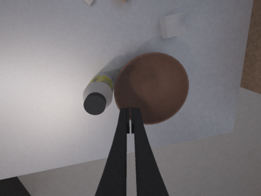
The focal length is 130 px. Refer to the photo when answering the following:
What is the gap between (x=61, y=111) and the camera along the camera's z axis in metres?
0.292

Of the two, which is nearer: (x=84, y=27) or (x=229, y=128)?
(x=84, y=27)

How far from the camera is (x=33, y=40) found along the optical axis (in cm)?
23.6

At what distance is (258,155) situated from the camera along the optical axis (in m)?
1.552

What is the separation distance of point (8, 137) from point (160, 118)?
13.63 inches

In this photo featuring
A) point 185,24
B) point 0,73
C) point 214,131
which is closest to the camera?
point 185,24

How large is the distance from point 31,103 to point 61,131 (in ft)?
0.291

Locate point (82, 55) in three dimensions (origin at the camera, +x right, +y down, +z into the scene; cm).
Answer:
(-9.2, -8.2, 25.3)

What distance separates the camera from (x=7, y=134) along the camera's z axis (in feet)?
0.989

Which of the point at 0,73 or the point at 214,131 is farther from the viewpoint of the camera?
the point at 214,131

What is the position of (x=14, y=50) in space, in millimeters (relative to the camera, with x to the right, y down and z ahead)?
(-210, -87, 239)

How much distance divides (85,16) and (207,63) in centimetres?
25.7

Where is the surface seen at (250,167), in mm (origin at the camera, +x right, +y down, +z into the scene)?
(1483, 858, 1627)

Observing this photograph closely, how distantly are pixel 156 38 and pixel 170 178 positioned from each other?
174.7cm

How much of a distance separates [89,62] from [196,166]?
5.748 feet

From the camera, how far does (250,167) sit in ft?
5.330

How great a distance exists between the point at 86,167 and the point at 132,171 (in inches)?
19.44

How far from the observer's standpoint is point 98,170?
1413mm

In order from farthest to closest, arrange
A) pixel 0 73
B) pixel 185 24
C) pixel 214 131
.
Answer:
pixel 214 131
pixel 0 73
pixel 185 24

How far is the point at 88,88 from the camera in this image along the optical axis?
0.650 feet

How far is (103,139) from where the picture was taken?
331 mm

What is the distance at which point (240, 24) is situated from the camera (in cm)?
25.8
